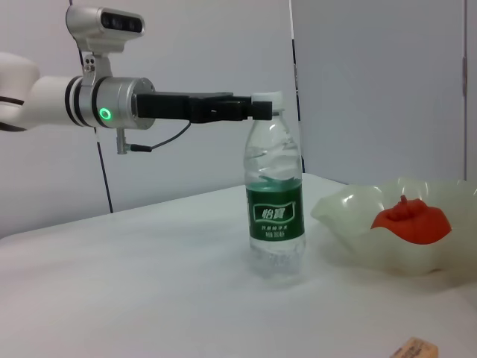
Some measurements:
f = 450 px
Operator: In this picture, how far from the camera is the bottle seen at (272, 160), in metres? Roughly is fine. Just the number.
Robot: 0.45
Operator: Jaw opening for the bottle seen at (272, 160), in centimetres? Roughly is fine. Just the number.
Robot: 6
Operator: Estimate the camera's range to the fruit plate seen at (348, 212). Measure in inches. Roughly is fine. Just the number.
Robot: 23
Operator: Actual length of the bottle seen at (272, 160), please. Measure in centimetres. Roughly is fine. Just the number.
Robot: 20
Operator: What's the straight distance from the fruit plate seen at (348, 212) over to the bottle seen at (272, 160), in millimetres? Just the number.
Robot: 192
